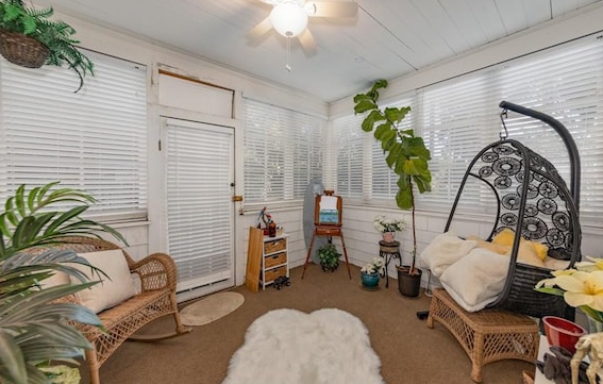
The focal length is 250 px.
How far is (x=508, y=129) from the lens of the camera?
2.23 metres

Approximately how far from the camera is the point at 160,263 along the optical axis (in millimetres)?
2142

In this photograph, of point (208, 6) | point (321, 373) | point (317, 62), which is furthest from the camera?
point (317, 62)

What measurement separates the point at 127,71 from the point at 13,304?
2.34m

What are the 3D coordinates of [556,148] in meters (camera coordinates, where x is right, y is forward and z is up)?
(2.19, 2.00, 0.38)

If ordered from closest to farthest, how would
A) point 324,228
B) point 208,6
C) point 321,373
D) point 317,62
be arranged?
point 321,373
point 208,6
point 317,62
point 324,228

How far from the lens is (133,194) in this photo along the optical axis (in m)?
2.48

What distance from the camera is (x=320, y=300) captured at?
2644 mm

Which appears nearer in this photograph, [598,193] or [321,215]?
[598,193]

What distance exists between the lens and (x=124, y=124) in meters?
2.40

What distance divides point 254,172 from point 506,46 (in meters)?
3.00

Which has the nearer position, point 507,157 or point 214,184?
point 507,157

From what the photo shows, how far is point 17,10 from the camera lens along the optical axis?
1.48m

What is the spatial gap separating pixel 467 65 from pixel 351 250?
2743 millimetres

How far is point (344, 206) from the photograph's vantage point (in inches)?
151

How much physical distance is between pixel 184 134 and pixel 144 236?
112 cm

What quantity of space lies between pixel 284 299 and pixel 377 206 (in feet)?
5.64

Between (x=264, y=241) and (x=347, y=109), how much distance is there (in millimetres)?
2344

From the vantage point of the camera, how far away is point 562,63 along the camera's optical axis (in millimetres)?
1939

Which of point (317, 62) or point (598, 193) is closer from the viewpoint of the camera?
point (598, 193)

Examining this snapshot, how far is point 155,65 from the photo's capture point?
2.50 m

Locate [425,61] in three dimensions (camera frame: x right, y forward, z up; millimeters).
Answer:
(1409, 2669, 1479)

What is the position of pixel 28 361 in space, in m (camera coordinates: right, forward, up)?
(-0.71, 0.70, -0.44)
